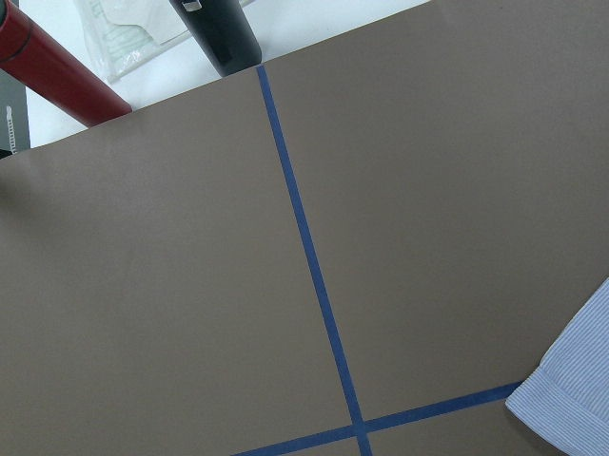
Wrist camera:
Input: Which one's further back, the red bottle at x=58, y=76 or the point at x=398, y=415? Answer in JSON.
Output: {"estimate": "red bottle at x=58, y=76"}
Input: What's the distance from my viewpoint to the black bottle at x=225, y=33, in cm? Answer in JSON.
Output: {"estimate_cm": 54.1}
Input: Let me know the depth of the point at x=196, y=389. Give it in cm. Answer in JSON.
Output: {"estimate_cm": 43.5}
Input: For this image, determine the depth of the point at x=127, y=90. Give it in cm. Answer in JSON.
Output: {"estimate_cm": 67.0}
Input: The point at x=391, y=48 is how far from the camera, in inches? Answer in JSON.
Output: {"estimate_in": 18.9}
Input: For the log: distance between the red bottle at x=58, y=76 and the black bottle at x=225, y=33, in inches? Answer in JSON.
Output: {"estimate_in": 8.0}
